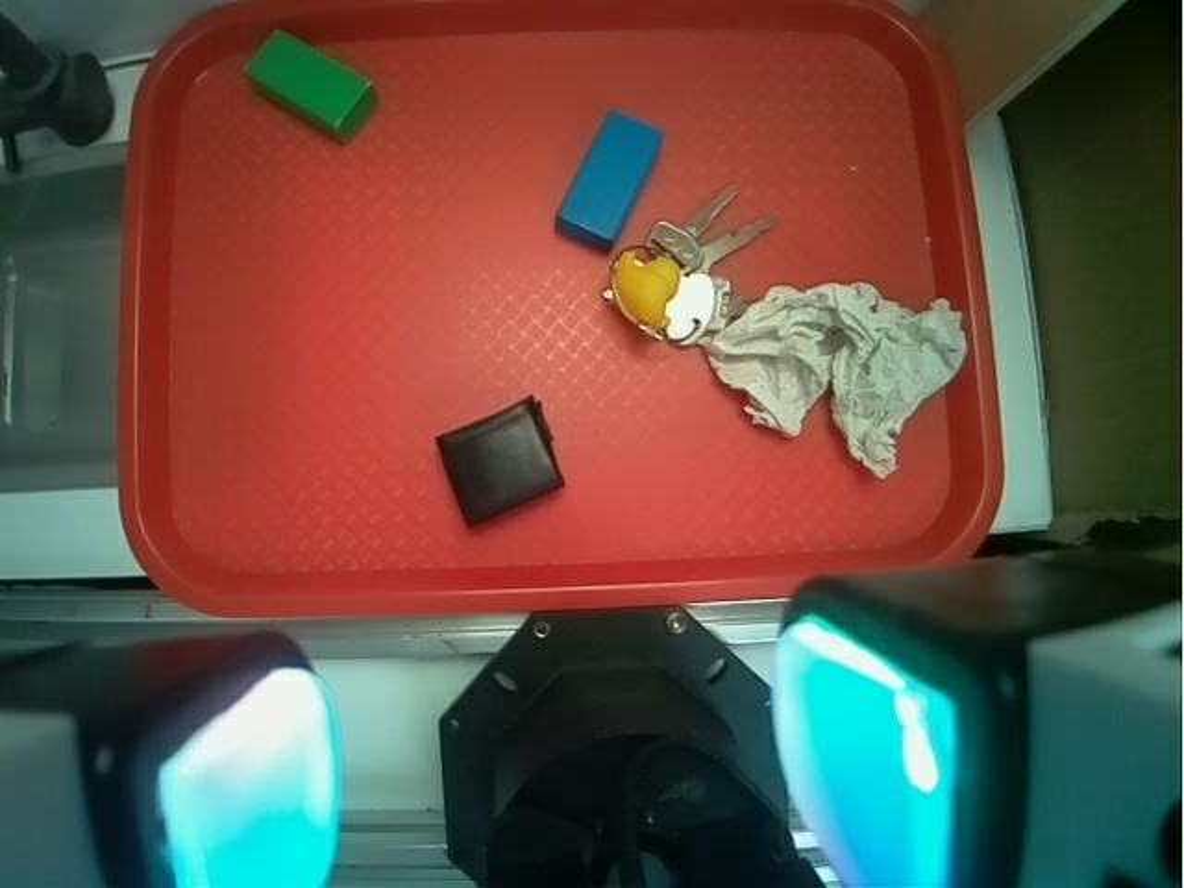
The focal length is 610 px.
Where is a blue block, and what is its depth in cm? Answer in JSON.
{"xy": [611, 180], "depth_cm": 28.2}
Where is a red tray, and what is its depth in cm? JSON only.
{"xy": [280, 555], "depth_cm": 28.1}
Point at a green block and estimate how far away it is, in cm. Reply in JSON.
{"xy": [309, 84], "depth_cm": 28.3}
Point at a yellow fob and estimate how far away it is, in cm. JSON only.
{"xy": [670, 280], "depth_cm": 26.9}
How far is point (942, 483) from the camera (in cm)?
28.5
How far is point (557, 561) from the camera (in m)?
0.28
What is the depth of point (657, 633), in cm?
26.8
